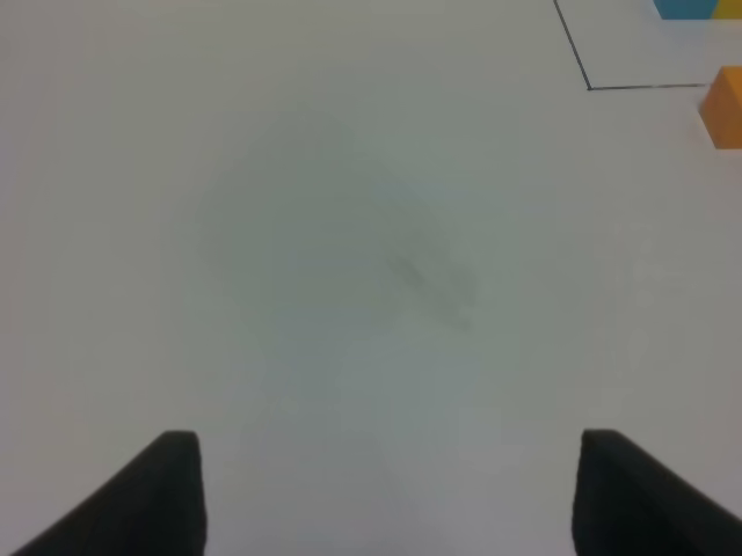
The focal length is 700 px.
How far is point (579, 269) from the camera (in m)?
0.431
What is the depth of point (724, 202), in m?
0.465
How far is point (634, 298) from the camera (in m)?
0.420
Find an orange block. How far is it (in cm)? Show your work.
Position in the image: (722, 104)
Endpoints: (721, 68), (721, 147)
Span in the image = 147 − 68 = 79 px
Actual span ≈ 5.4 cm
Distance = focal length × actual span / span in the image = 700 × 5.4 / 79 = 47.8 cm
